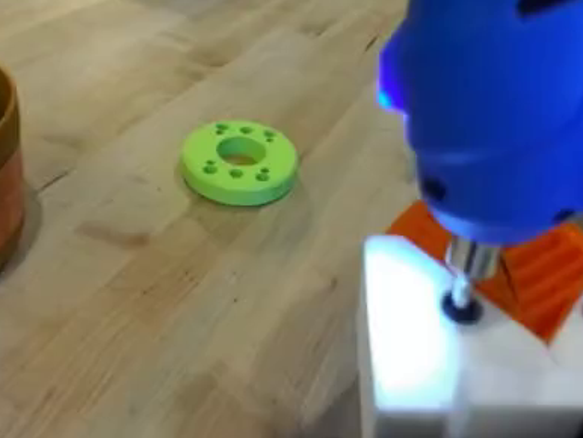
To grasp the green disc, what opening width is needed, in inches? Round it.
3
